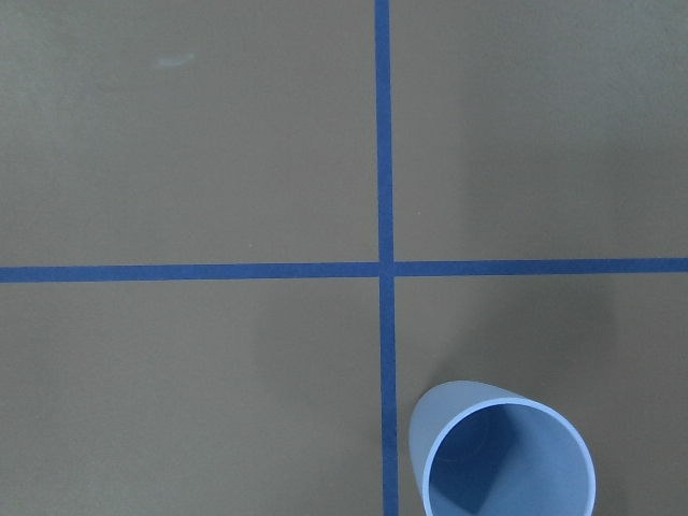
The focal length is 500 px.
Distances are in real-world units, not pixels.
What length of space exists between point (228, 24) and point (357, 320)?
21.8cm

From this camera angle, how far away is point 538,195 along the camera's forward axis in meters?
0.34

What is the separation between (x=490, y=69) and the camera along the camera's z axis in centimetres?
34.3

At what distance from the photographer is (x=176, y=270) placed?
329 mm

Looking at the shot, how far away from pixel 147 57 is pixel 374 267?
0.679 ft

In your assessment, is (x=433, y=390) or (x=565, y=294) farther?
(x=565, y=294)

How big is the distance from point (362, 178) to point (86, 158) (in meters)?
0.18

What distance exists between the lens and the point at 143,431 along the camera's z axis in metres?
0.32

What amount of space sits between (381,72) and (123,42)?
0.572 ft

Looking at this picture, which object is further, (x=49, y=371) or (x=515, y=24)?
(x=515, y=24)

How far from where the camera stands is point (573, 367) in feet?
1.10

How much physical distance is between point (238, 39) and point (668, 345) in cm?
35.9

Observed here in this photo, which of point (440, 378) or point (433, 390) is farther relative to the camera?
point (440, 378)

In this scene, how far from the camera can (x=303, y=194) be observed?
0.34 meters

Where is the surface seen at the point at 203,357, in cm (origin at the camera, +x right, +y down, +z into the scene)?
(-9.2, 6.3, 32.8)

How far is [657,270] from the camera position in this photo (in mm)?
342

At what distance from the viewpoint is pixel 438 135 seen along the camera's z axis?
34.0 centimetres

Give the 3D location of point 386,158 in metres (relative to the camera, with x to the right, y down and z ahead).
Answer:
(0.028, -0.069, 0.338)

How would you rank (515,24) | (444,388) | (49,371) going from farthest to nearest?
(515,24)
(49,371)
(444,388)

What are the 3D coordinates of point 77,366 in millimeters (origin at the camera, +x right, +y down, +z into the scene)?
(-173, 68, 325)

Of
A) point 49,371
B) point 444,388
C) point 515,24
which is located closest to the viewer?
point 444,388

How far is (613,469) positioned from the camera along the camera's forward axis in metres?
0.34

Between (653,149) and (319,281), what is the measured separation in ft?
0.81
